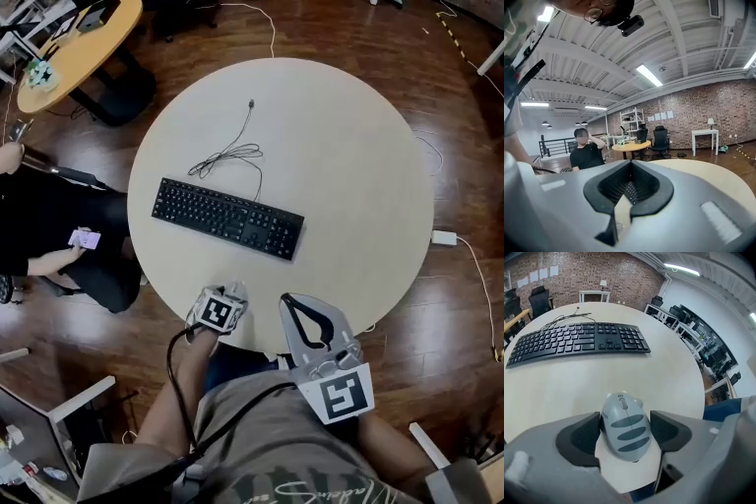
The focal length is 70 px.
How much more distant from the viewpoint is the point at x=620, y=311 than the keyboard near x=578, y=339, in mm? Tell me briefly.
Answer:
About 241 millimeters further away.
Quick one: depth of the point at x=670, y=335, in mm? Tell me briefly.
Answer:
Around 399 millimeters.
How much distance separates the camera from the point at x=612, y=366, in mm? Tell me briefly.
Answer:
Roughly 155 millimeters.
